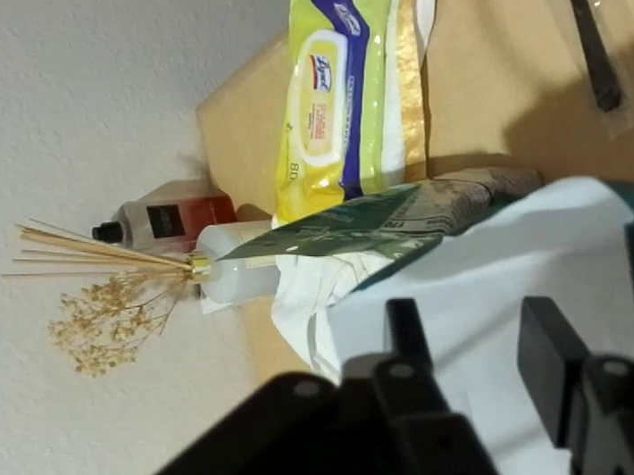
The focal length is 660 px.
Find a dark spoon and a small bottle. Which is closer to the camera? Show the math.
Dark spoon: at (604, 82), depth: about 39.9 cm
Small bottle: at (235, 280), depth: about 63.1 cm
Comparison: 39.9 < 63.1
Closer to the camera: dark spoon
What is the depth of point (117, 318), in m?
0.565
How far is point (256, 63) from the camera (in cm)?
66.8
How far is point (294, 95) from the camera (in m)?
0.571
